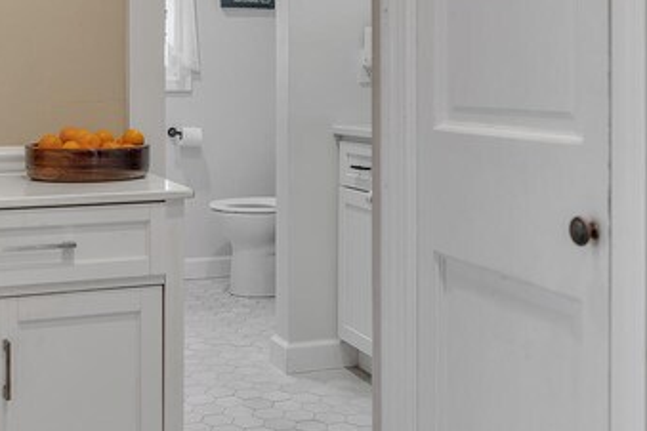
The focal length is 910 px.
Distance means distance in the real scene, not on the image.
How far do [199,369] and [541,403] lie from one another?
2.53 metres

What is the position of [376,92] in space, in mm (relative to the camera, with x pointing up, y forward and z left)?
(224, 1650, -97)

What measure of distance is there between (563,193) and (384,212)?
0.50 meters

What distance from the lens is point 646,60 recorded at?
95 cm

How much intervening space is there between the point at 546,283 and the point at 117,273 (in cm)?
98

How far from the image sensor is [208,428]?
9.94 ft

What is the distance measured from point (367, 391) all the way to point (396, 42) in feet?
6.90

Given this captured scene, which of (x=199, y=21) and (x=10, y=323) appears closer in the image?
(x=10, y=323)

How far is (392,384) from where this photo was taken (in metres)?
1.63

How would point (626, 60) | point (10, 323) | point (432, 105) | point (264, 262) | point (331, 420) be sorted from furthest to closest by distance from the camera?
point (264, 262) → point (331, 420) → point (10, 323) → point (432, 105) → point (626, 60)

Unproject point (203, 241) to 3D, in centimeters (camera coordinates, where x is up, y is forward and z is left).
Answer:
(-15, 542, 72)

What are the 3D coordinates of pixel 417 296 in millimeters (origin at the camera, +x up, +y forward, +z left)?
(-137, 1581, -158)

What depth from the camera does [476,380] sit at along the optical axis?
1437 millimetres

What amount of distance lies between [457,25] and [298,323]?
7.74 ft

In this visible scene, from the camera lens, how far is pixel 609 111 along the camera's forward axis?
109 cm

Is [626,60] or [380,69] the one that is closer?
[626,60]

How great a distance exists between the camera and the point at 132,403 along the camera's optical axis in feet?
6.31

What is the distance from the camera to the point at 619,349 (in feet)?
3.59

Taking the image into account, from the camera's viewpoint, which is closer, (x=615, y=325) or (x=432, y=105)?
(x=615, y=325)

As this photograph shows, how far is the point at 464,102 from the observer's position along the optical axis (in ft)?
4.62

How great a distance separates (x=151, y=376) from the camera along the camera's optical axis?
1.94 m

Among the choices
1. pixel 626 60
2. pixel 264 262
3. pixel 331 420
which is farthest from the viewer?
pixel 264 262

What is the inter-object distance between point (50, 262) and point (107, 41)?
0.73m
